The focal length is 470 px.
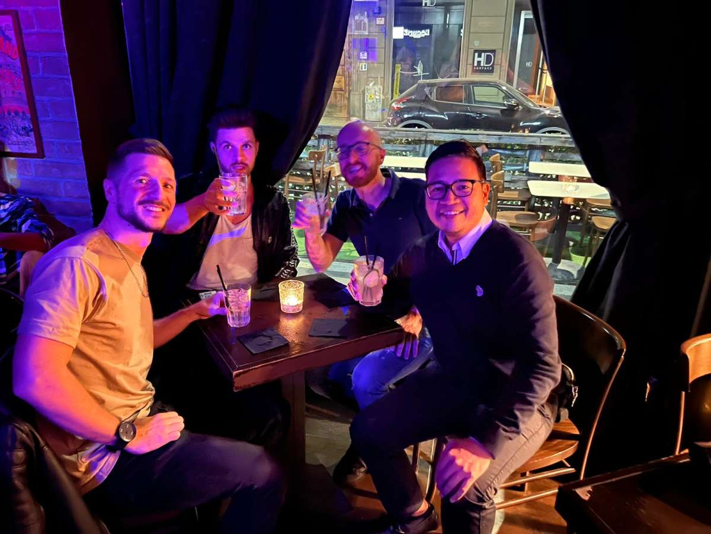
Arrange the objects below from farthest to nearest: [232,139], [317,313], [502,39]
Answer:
[502,39]
[232,139]
[317,313]

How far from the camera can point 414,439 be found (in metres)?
1.57

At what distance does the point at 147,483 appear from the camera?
1.24m

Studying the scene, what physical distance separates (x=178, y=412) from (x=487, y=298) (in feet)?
3.88

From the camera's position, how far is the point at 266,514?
1.36m

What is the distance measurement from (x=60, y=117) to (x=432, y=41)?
191 cm

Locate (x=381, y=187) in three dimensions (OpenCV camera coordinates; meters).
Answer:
(0.12, -0.37, 2.16)

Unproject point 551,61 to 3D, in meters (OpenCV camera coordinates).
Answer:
(0.74, -0.77, 1.75)

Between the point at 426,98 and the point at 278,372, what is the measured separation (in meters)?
2.72

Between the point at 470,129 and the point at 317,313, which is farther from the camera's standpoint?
the point at 470,129

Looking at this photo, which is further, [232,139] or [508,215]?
[508,215]

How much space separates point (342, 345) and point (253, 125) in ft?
3.66

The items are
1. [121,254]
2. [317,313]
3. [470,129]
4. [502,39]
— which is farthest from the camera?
[470,129]

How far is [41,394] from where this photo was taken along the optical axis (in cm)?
109

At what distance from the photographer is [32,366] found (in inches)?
43.1

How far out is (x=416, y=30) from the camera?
2.49 meters

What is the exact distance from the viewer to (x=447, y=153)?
59.7 inches

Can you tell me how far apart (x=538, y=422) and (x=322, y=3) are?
1.85 metres

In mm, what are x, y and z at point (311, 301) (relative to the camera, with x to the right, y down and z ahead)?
(-165, 132, 1771)

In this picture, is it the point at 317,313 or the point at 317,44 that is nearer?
the point at 317,313

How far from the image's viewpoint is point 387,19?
244 cm

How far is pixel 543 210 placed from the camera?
156 inches

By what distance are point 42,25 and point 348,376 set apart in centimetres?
210
